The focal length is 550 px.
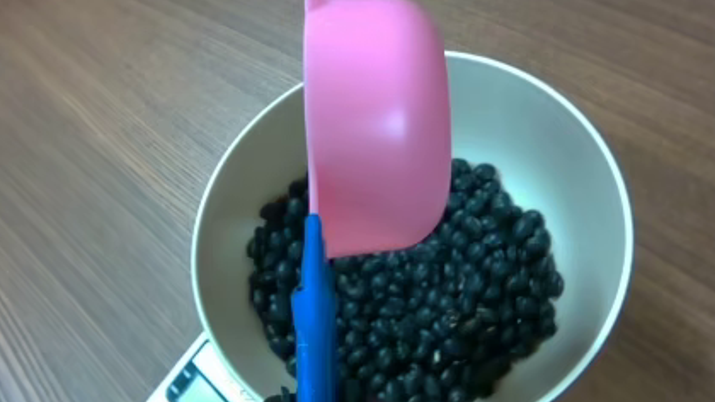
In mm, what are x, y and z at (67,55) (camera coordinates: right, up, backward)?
(-250, 125, -465)

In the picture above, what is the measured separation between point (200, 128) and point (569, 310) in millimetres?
277

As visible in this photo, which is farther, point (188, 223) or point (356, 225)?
point (188, 223)

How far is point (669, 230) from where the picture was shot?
0.291 m

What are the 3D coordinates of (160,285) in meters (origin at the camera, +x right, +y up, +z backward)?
(-0.124, -0.053, -0.340)

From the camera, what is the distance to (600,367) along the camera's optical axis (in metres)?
0.267

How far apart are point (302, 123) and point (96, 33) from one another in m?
0.305

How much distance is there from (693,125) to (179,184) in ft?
1.033

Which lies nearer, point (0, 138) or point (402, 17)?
point (402, 17)

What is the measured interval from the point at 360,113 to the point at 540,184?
0.156 m

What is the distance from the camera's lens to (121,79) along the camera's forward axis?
0.436 metres

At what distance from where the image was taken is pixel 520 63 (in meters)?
0.361

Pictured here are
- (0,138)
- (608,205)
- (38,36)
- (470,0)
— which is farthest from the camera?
(38,36)

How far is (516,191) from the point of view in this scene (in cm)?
26.7

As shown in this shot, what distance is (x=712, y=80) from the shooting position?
32.7 centimetres

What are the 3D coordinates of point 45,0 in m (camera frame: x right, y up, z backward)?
(-0.296, 0.189, -0.511)

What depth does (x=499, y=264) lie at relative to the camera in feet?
0.804

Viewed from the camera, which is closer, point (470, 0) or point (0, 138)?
point (470, 0)

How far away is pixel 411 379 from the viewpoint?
229 mm

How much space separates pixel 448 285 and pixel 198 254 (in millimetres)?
111

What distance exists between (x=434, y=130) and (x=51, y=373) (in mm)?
313

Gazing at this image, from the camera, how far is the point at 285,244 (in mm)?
260

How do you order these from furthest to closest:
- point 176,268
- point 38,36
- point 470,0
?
point 38,36, point 470,0, point 176,268
